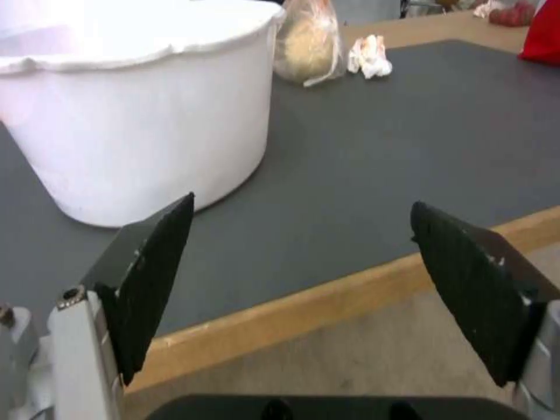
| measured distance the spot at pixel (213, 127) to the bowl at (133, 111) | 4.5 cm. |
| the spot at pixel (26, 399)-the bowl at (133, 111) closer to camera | The spot at pixel (26, 399). |
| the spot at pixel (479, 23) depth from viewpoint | 69.9 cm. |
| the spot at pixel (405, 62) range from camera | 45.9 cm. |
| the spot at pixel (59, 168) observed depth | 17.2 cm. |
